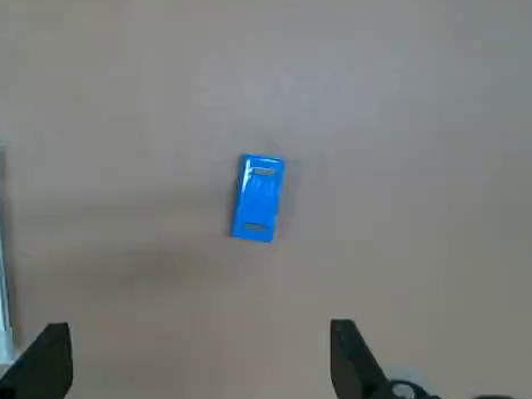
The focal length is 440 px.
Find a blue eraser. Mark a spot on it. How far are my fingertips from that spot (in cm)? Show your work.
Where the fingertips would meet: pixel (204, 323), depth: about 15.6 cm
Blue eraser: pixel (262, 173), depth: about 55.8 cm
Forward = object depth - fingertip depth = 55.8 - 15.6 = 40.2 cm
Right of the fingertips: about 5.0 cm
Down from the fingertips: about -4.9 cm
Total distance = sqrt(forward^2 + right^2 + down^2) = sqrt(40.2^2 + 5.0^2 + (-4.9)^2) = 40.8 cm
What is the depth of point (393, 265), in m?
0.60
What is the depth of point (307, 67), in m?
0.58
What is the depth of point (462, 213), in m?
0.59
